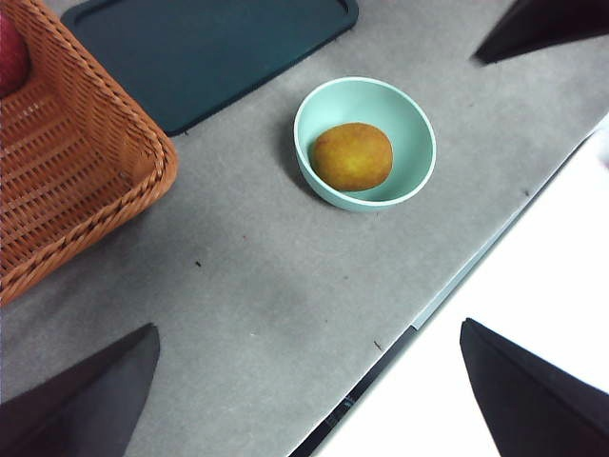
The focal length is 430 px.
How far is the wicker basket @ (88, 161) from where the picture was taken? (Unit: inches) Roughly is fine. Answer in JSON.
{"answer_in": 14}

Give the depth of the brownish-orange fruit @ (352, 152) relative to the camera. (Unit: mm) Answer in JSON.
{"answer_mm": 354}

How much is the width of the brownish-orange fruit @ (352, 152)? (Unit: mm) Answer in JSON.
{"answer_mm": 68}

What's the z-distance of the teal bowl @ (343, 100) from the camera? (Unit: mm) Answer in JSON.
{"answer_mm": 385}

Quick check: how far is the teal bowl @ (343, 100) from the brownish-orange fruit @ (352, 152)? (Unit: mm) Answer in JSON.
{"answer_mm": 61}

